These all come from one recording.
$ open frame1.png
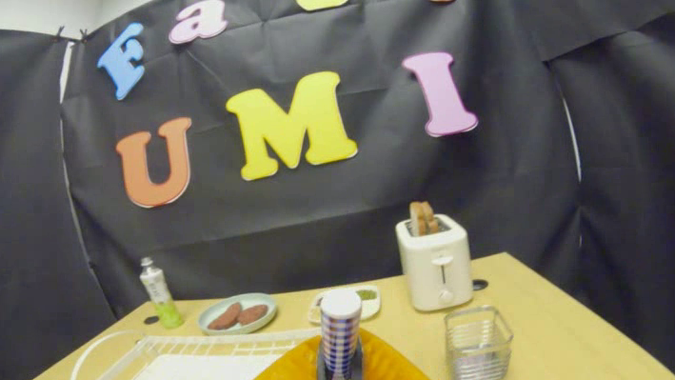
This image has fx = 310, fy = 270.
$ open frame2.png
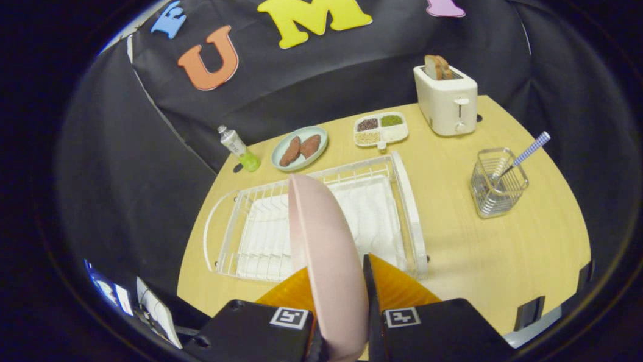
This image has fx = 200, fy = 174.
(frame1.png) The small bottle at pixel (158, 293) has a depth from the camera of 60.9 centimeters.
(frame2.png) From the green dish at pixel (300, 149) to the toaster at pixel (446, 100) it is 47.3 centimeters.
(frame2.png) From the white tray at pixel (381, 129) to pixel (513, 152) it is 40.6 centimeters.
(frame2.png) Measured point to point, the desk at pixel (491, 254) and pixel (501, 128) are 43.9 centimeters apart.
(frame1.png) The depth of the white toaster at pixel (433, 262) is 53.3 centimeters.
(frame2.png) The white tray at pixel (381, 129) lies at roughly 56.3 centimeters from the camera.
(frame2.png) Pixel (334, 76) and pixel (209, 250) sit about 79.9 centimeters from each other.
